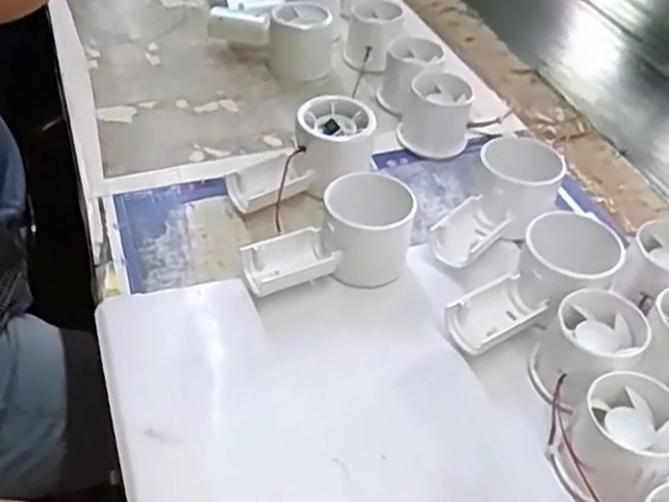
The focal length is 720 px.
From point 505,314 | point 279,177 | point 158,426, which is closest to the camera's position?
point 158,426

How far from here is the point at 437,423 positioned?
1.313 ft

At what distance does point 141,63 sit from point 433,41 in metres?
0.274

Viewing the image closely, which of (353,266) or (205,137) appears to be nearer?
(353,266)

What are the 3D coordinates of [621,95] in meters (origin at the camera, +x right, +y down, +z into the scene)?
(0.689, -0.372, 1.717)

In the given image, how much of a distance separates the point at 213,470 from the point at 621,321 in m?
0.244

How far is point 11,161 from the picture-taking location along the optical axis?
0.958 m

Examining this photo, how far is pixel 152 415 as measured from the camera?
393mm

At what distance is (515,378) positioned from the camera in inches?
16.86

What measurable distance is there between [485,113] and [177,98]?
0.879 ft

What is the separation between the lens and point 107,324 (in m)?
0.438

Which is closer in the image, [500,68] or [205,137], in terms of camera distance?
[205,137]

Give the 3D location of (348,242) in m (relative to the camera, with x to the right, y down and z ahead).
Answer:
(0.009, -0.005, 0.461)

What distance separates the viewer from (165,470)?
1.234 feet

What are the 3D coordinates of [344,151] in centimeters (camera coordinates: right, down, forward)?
(0.8, -7.2, 51.9)

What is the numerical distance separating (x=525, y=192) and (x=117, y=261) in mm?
284

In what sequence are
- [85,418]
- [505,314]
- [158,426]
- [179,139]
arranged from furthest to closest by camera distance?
[85,418], [179,139], [505,314], [158,426]

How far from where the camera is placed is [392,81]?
62.4 centimetres

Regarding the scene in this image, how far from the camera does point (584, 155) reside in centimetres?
61.6

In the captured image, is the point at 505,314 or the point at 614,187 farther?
the point at 614,187

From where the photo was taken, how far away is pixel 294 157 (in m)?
0.518

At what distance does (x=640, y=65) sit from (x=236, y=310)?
58.70 inches

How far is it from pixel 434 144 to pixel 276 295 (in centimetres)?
21.4
